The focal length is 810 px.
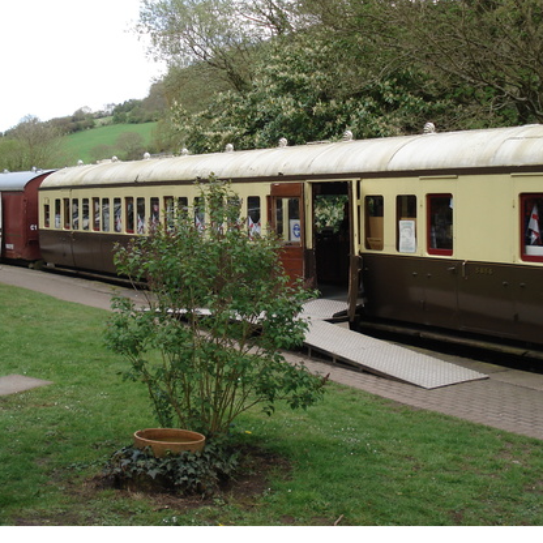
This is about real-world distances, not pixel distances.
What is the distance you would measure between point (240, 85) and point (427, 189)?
1979 cm

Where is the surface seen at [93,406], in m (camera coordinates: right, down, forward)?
(-1.94, 1.46, 8.82)

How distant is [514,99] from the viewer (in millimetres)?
17700

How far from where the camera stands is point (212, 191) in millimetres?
7776

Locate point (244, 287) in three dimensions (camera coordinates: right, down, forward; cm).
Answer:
(-23, 14, 692)

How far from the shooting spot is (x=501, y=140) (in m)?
12.0

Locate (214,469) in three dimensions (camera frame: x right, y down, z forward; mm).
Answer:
(-454, 1579, 6523)

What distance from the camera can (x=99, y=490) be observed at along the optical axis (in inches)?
250

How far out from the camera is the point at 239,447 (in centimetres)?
741

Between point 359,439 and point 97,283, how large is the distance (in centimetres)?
1616

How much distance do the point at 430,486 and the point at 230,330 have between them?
6.84 ft

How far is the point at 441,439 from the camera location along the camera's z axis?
8189 millimetres

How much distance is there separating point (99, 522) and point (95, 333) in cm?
782

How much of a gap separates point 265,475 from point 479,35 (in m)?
13.7

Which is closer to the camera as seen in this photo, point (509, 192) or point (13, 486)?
point (13, 486)

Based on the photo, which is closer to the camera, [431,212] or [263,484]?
[263,484]

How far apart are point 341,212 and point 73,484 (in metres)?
13.4

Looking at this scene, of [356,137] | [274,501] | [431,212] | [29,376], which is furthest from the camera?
[356,137]

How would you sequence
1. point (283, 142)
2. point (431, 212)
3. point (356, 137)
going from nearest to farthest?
point (431, 212)
point (283, 142)
point (356, 137)

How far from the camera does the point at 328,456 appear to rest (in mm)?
7394

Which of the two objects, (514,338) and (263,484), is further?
(514,338)

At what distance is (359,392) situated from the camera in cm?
1038

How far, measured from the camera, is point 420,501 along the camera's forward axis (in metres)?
6.39
